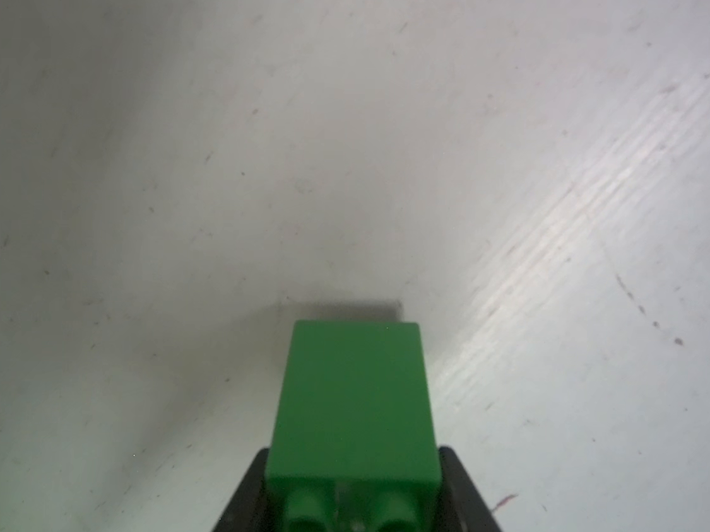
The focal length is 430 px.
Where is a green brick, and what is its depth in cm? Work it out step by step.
Location: (354, 464)
Endpoints: (269, 452), (437, 455)
Size in the image = √((437 − 269)² + (455 − 452)²) = 168 px
Actual size ≈ 3.1 cm
Distance = focal length × actual size ÷ size in the image = 430 × 3.1 ÷ 168 = 7.9 cm
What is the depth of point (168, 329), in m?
0.121
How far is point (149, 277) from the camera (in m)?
0.117
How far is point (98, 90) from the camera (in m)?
0.104
